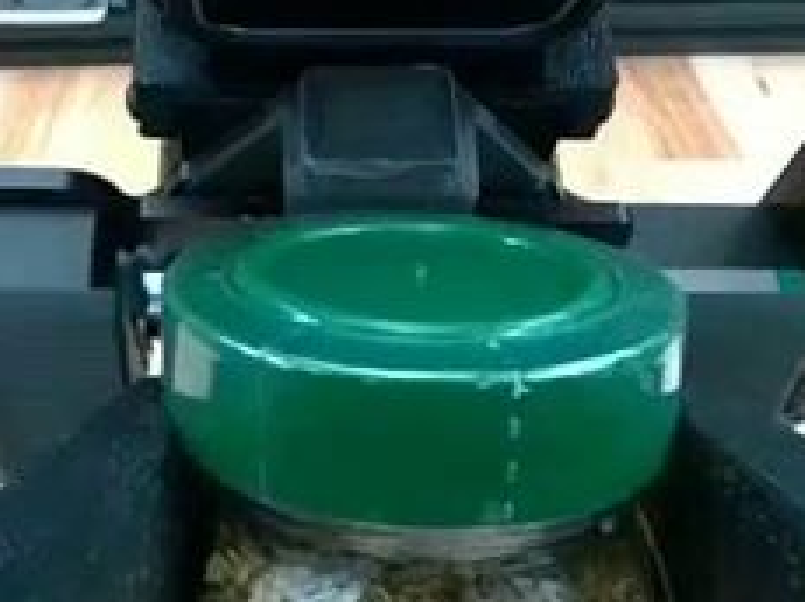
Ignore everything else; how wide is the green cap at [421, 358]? The green cap at [421, 358]: about 4.0 centimeters.
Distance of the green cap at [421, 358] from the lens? Roughly 8.0 centimeters from the viewpoint.
